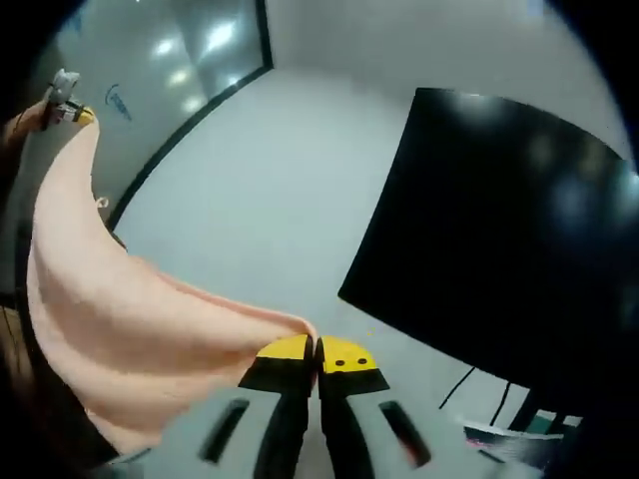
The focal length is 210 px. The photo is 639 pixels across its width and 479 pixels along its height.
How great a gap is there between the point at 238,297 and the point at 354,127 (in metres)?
0.958

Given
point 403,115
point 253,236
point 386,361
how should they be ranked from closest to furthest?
point 386,361 → point 253,236 → point 403,115

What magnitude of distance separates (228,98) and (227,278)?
3.799 ft

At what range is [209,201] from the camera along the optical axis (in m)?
0.842

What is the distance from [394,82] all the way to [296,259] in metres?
1.377

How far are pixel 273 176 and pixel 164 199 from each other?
59.6 cm

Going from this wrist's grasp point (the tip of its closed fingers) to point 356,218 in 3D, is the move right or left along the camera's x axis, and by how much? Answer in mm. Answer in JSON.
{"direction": "right", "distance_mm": 136}

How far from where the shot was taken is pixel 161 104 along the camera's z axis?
2.369ft

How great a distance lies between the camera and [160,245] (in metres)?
0.787

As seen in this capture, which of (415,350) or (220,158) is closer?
(415,350)

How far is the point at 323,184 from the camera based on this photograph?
860 mm

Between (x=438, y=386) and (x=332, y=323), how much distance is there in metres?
0.545

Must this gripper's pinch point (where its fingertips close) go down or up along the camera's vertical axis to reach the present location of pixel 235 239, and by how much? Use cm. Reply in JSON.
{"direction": "up", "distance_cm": 5.3}

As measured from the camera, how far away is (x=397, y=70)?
3.337ft

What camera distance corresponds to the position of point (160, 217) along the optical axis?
827 millimetres

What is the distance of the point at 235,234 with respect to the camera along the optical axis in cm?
79.9

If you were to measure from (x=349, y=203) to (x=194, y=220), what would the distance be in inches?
26.77

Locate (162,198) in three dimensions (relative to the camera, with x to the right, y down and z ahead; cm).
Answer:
(-81.0, -21.4, 85.6)

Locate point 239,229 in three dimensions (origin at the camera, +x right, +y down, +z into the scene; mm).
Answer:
(-321, -42, 805)

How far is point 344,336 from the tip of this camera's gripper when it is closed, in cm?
64.0

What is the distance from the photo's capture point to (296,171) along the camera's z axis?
34.65 inches

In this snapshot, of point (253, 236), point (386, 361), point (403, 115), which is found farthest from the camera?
point (403, 115)

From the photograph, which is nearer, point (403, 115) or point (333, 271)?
point (333, 271)

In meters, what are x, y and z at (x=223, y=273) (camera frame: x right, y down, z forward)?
(-0.373, 0.134, 0.756)

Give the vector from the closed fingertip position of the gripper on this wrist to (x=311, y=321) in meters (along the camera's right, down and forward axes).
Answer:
(-0.040, 0.237, 0.581)

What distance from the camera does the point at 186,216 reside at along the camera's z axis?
82.5 cm

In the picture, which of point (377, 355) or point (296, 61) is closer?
point (377, 355)
